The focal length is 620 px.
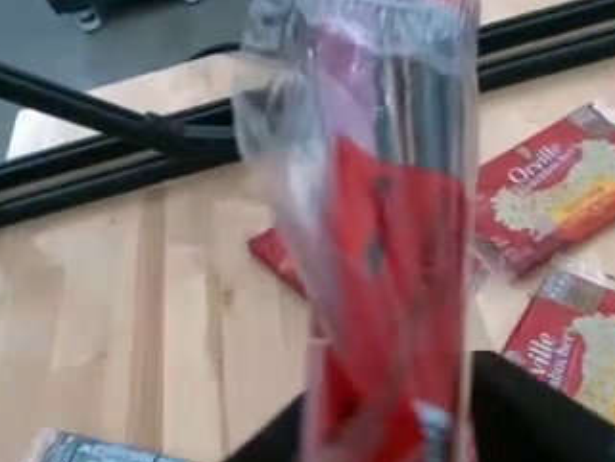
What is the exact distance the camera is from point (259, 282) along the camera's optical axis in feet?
1.612

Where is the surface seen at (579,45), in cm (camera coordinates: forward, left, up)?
(55.3, -24.6, 16.8)

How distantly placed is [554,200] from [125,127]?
359 millimetres

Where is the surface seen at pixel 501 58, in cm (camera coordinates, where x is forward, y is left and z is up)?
(57.0, -17.9, 15.8)

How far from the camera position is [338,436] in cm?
6.5

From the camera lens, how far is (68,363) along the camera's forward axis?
1.608ft

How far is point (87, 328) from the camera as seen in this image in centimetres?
50.7

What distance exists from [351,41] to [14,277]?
0.563m

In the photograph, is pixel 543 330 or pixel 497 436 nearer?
pixel 497 436

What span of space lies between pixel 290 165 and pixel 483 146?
0.480m

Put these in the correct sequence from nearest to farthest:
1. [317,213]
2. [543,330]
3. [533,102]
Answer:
1. [317,213]
2. [543,330]
3. [533,102]

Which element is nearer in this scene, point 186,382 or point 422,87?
point 422,87

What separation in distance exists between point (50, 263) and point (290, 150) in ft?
1.784

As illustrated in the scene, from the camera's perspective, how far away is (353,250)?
0.224ft

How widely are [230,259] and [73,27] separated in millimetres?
2407

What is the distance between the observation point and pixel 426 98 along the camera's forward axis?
76mm

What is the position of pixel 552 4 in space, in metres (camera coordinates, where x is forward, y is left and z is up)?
(0.613, -0.244, 0.224)

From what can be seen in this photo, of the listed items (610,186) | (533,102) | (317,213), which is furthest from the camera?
(533,102)

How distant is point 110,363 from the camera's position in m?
0.479

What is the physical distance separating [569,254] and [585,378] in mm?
107

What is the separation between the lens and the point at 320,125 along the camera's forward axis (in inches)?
2.91

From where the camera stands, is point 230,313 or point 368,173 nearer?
point 368,173

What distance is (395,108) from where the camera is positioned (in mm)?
74
